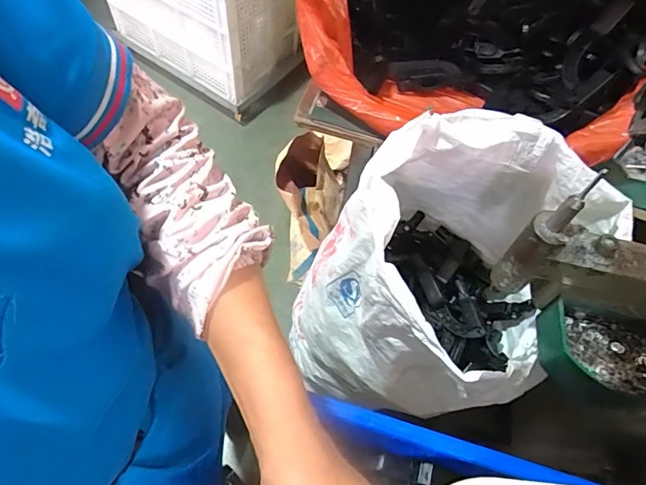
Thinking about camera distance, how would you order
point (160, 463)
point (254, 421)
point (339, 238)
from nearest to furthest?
point (254, 421), point (160, 463), point (339, 238)

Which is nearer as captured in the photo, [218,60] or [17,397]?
[17,397]

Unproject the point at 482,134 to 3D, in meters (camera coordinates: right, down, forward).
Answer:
(0.207, -0.140, 0.594)

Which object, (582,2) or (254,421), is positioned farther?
(582,2)

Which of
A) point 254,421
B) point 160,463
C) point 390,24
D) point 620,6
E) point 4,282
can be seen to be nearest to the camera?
point 4,282

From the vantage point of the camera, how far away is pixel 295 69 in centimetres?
155.8

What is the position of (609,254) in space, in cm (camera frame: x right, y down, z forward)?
(26.0, 1.1, 41.6)

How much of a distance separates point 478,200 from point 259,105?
114.9cm

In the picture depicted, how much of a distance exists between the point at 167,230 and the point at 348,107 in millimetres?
477

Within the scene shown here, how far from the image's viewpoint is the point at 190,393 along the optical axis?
1.176ft

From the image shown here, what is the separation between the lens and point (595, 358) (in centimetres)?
46.9

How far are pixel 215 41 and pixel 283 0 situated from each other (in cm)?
23.8

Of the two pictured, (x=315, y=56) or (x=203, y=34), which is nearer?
(x=315, y=56)

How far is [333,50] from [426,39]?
0.15 metres

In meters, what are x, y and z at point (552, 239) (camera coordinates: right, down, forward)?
(0.207, -0.003, 0.414)

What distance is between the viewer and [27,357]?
0.18 metres

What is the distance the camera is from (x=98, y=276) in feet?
0.75

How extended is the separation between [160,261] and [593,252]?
37.7cm

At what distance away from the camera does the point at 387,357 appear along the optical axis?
1.833ft

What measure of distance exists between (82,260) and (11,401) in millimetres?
68

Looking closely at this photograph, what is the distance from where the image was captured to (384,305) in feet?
1.61

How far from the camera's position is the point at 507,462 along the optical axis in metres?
0.35

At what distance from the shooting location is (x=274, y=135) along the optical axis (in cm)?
174.8
